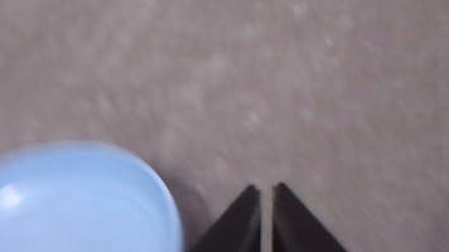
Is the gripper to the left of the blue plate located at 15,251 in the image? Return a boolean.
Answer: false
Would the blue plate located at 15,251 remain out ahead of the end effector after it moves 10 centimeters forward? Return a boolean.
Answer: true
